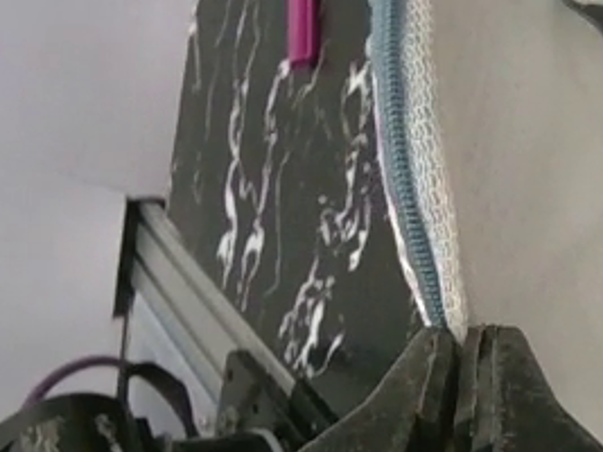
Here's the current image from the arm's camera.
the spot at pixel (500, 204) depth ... 15.3cm
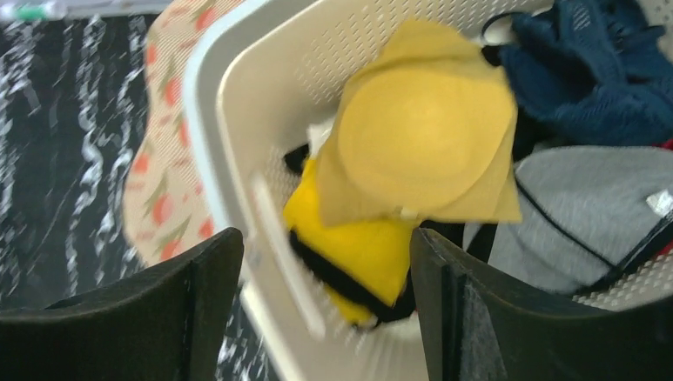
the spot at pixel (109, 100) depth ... 45.3cm
